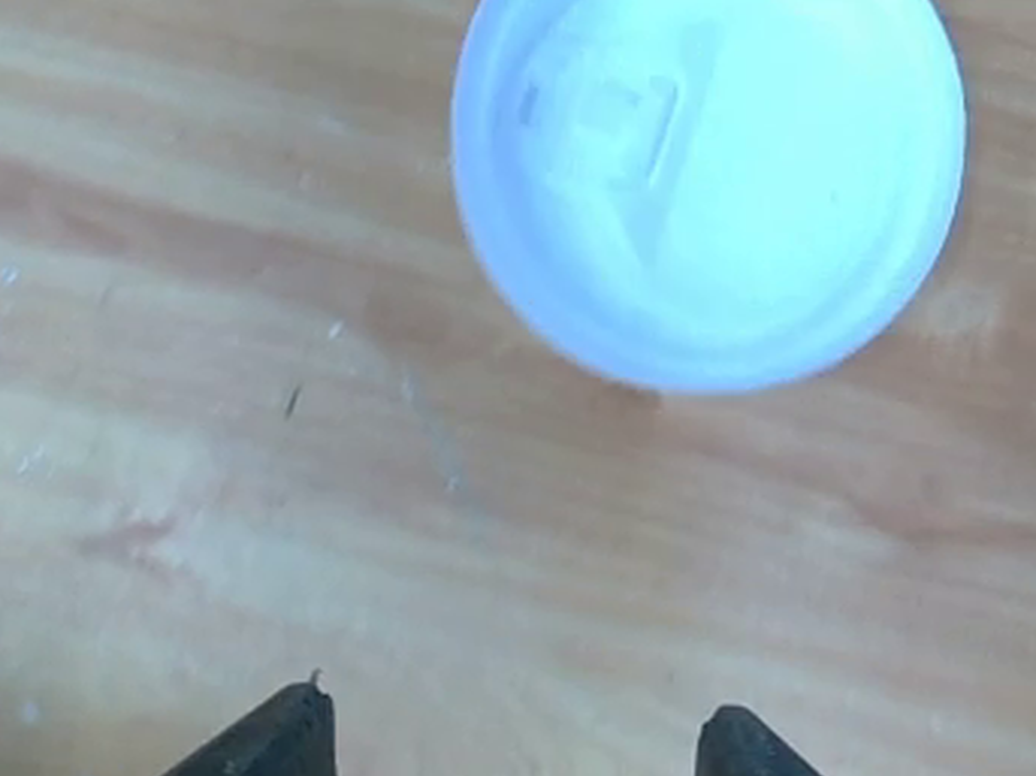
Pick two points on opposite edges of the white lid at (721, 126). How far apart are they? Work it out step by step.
Physical span ~ 9.2 cm
Edge pixels: (451, 126), (965, 126)
Apparent span = 965 - 451 = 514 px
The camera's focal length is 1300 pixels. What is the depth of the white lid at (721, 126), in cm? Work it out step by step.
Depth = focal length * physical span / apparent span = 1300 * 9.2 / 514 = 23.3 cm
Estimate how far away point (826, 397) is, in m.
0.266
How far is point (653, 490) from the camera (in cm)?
27.0
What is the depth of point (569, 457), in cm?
27.0
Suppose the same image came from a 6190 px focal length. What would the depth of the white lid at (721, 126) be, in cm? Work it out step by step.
Depth = focal length * physical span / apparent span = 6190 * 9.2 / 514 = 110.8 cm
